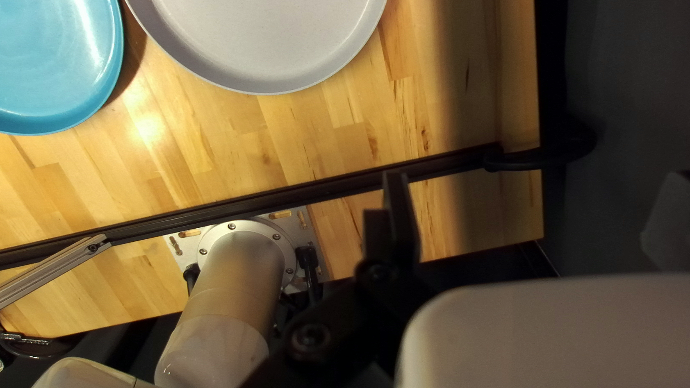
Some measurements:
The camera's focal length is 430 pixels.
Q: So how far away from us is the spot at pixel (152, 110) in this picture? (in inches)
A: around 18.7 in
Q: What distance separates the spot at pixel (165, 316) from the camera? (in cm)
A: around 66.5 cm
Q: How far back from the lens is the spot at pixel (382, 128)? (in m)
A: around 0.488 m
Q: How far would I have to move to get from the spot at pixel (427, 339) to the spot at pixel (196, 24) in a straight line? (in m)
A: around 0.437 m
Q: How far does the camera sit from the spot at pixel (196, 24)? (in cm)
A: around 43.0 cm
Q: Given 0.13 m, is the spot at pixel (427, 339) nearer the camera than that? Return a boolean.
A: true
